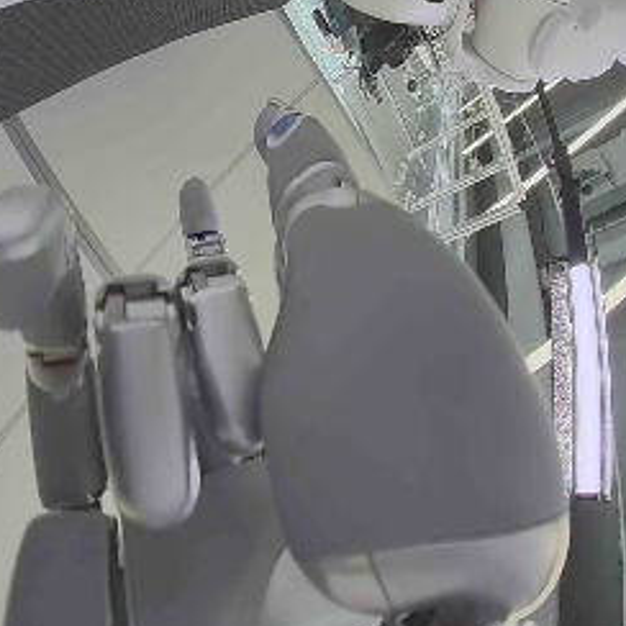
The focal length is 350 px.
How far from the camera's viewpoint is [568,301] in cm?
58.7

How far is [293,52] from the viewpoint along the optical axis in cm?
133.1

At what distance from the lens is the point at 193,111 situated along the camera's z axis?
1.070 metres

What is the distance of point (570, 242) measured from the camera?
0.594m

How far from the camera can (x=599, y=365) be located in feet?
1.697

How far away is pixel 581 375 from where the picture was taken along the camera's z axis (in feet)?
1.769

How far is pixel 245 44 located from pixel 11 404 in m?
1.330

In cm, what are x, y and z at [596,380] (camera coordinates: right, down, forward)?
(51.5, 11.7, 51.4)

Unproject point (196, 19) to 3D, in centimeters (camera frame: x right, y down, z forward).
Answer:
(-17.5, -34.7, 42.0)

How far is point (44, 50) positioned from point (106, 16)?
7.0 centimetres

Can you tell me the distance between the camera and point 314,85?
4.565 ft

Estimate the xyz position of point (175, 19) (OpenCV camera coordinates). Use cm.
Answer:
(-18.4, -31.0, 36.9)

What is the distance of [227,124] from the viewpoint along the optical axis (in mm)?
1172

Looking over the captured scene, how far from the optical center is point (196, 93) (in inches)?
42.02
